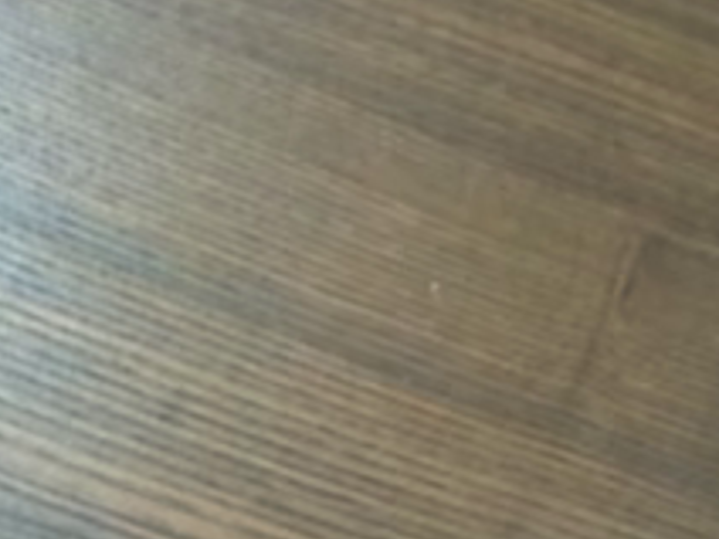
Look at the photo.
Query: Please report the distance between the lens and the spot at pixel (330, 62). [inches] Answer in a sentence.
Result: Measured from the camera, the spot at pixel (330, 62) is 9in away.
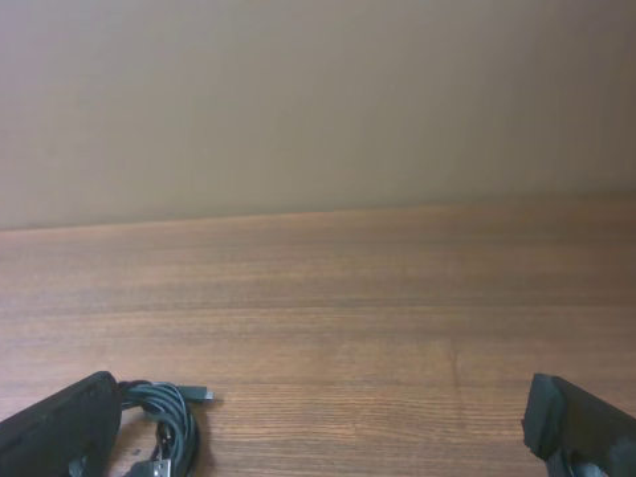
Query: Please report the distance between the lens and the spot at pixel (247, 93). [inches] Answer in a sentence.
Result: Measured from the camera, the spot at pixel (247, 93) is 22in away.
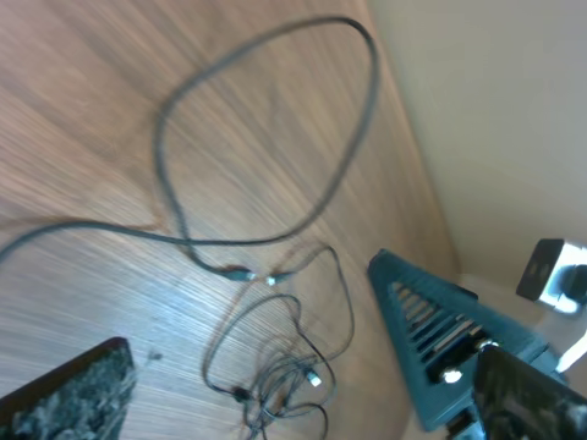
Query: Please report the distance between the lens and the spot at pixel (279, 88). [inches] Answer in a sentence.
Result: Measured from the camera, the spot at pixel (279, 88) is 15in away.
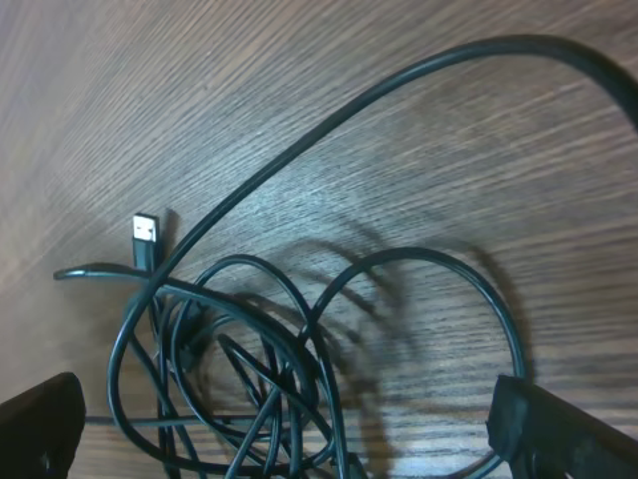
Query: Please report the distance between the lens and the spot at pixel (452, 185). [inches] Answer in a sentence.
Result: Measured from the camera, the spot at pixel (452, 185) is 5in away.
